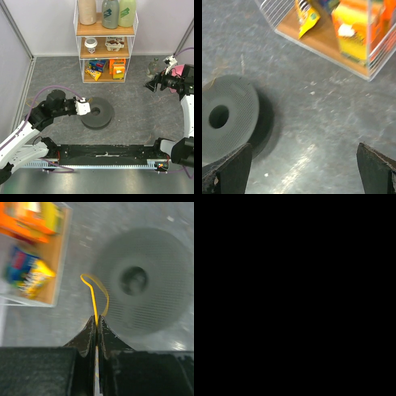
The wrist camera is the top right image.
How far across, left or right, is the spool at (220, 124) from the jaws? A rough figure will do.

Measured sideways from the fingers, the position of the spool at (220, 124) is 191 mm left.

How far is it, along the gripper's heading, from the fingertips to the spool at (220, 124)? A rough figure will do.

Along where the gripper points, the separation between its tips and the spool at (220, 124) is 218 mm.

